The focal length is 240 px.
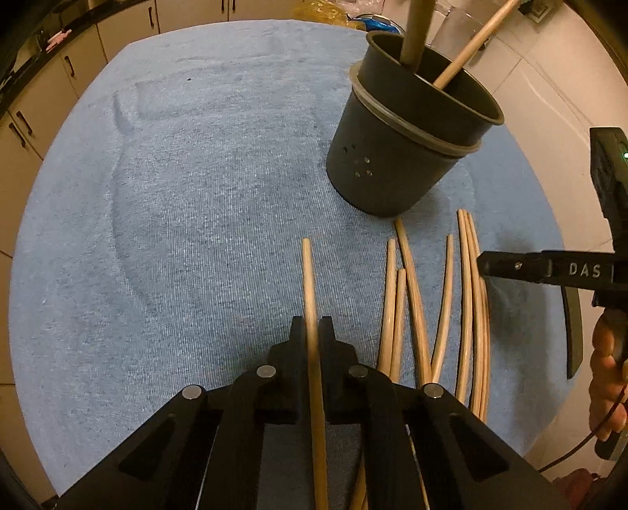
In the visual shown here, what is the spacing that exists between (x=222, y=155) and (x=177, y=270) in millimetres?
82

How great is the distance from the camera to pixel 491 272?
138 millimetres

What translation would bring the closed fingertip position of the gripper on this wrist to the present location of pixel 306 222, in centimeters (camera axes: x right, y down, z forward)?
(-0.3, -5.8, 0.9)

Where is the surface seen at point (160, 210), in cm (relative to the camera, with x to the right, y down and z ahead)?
(-9.2, -3.1, 12.4)

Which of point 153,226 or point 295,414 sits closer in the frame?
point 295,414

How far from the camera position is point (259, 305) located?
0.120 meters

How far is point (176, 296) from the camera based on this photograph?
4.42 inches

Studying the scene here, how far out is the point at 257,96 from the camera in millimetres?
169

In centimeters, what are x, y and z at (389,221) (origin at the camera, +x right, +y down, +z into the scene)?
(5.1, -2.6, 15.1)

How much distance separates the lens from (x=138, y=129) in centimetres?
13.9

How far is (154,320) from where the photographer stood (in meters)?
0.106

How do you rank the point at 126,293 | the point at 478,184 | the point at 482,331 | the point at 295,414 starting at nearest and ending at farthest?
the point at 295,414, the point at 126,293, the point at 482,331, the point at 478,184

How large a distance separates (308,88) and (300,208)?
0.454ft

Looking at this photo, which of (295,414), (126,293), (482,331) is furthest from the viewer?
(482,331)

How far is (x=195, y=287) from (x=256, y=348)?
0.045m

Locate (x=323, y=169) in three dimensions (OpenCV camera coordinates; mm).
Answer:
(8, -62, 154)

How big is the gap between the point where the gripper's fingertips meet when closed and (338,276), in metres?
0.030

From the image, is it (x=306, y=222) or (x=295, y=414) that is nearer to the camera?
(x=295, y=414)

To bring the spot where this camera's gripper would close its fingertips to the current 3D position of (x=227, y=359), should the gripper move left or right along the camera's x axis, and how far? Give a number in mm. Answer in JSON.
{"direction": "left", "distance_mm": 42}

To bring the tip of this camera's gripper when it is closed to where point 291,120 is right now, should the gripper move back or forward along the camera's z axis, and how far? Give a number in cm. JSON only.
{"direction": "forward", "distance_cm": 3.4}

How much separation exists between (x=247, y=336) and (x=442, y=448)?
0.099 m

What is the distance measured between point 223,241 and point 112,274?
0.245ft

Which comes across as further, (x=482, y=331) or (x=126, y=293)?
(x=482, y=331)

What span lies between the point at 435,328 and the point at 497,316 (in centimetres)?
7.0

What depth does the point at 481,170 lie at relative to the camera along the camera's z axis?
0.659 ft

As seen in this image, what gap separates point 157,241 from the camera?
0.118 metres

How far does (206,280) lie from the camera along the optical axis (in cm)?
11.8
